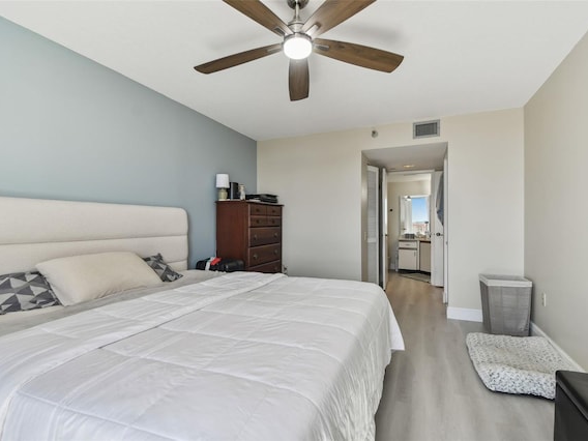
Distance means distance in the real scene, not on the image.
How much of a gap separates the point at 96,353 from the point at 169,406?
0.48 meters

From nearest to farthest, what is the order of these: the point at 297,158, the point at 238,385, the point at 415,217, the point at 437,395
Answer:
1. the point at 238,385
2. the point at 437,395
3. the point at 297,158
4. the point at 415,217

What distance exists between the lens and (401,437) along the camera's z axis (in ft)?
5.10

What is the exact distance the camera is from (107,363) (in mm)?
963

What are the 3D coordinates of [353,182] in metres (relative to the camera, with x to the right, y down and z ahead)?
(0.86, -0.55, 4.08)

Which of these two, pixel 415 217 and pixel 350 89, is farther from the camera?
pixel 415 217

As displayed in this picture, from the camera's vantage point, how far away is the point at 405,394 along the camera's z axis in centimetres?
194

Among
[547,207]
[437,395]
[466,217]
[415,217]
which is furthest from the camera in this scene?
[415,217]

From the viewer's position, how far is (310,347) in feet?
3.64

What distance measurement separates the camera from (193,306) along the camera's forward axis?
159cm

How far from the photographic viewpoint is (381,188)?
517cm

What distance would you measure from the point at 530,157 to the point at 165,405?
12.7 ft

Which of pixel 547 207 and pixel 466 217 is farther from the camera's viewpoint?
pixel 466 217

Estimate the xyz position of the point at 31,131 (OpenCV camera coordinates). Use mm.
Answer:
(-1833, -619, 1993)

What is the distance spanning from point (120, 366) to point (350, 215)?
11.5ft

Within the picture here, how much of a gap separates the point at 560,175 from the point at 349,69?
6.50 ft

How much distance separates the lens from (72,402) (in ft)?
2.60

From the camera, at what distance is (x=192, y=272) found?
2.84m

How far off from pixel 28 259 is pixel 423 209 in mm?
7397

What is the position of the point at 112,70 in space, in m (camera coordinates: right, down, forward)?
(-1.60, -1.32, 2.50)

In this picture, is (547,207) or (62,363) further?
(547,207)

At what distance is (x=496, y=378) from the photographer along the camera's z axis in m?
1.95

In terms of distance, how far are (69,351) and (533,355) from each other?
3.14 meters
